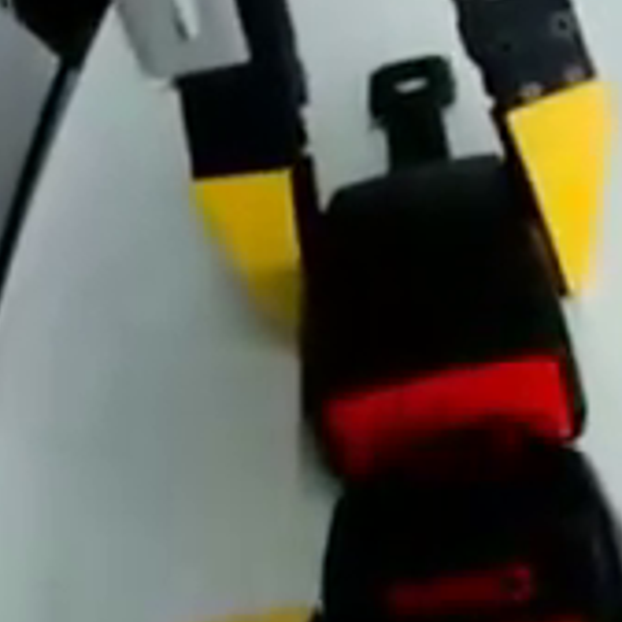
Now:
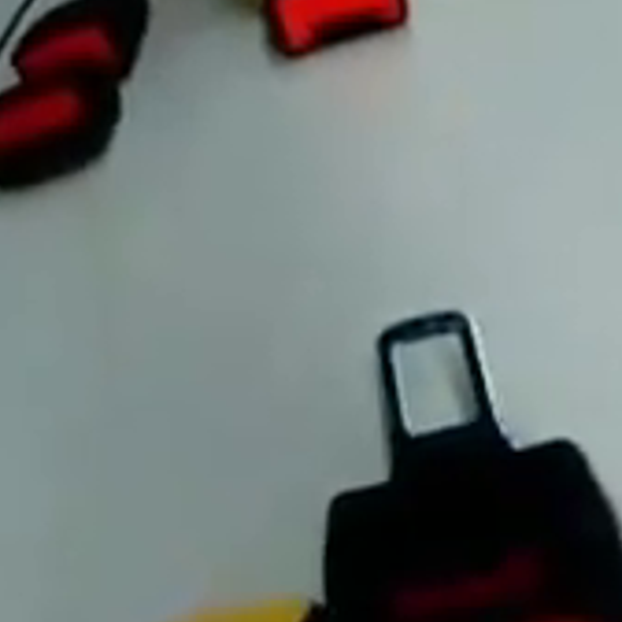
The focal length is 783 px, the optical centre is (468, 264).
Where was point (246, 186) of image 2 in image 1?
out of view
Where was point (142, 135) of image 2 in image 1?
out of view
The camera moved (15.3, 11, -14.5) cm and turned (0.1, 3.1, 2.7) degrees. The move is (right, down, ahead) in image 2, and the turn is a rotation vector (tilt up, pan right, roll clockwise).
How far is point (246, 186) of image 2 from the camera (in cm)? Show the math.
In image 1: out of view, so can't triangulate
Depth by eye: about 22.9 cm
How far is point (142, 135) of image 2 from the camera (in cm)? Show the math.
In image 1: out of view, so can't triangulate
Depth by eye: about 26.4 cm
